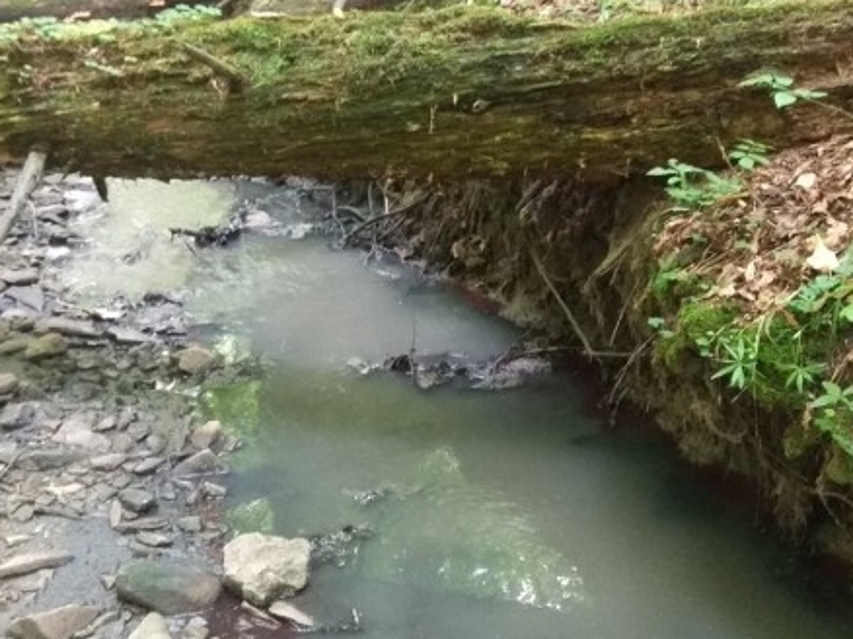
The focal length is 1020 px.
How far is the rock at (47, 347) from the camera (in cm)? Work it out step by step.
Endpoints: (21, 353), (68, 341)
Actual size: about 26.5 cm
Apparent size = sqrt((68 - 21)^2 + (353 - 341)^2) = 49 px
Distance = focal length * actual size / apparent size = 1020 * 26.5 / 49 = 551.6 cm
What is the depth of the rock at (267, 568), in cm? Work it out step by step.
Endpoints: (221, 568), (310, 568)
Actual size: about 36.2 cm
Apparent size = 310 - 221 = 89 px
Distance = focal length * actual size / apparent size = 1020 * 36.2 / 89 = 414.9 cm
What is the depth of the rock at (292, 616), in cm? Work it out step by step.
Endpoints: (269, 604), (318, 626)
Actual size: about 20.7 cm
Apparent size = sqrt((318 - 269)^2 + (626 - 604)^2) = 54 px
Distance = focal length * actual size / apparent size = 1020 * 20.7 / 54 = 391.0 cm
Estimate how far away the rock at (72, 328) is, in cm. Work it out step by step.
Endpoints: (36, 322), (102, 331)
Actual size: about 38.9 cm
Apparent size = sqrt((102 - 36)^2 + (331 - 322)^2) = 67 px
Distance = focal length * actual size / apparent size = 1020 * 38.9 / 67 = 592.2 cm
